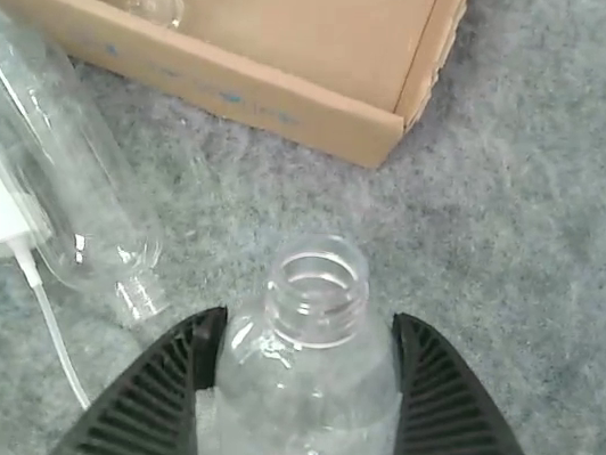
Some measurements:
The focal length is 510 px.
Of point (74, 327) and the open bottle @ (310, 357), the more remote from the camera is point (74, 327).
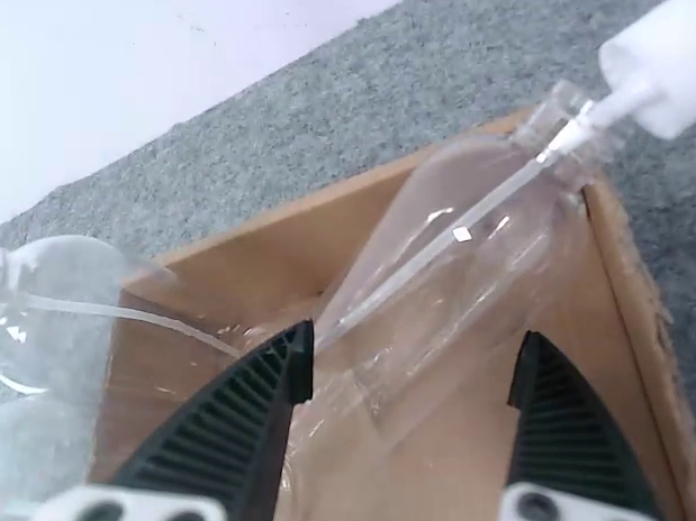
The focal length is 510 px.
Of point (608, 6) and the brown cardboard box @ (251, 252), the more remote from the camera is point (608, 6).
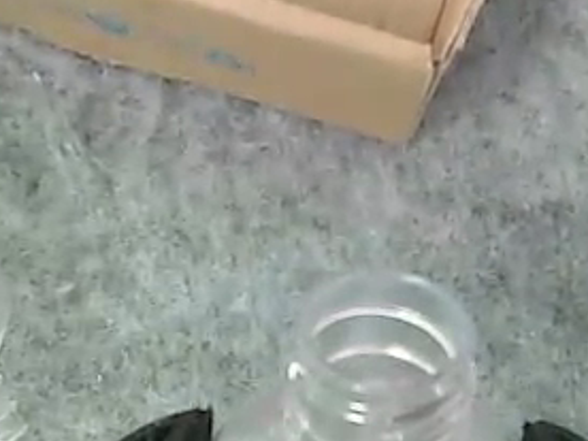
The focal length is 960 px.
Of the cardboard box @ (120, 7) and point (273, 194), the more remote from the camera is point (273, 194).
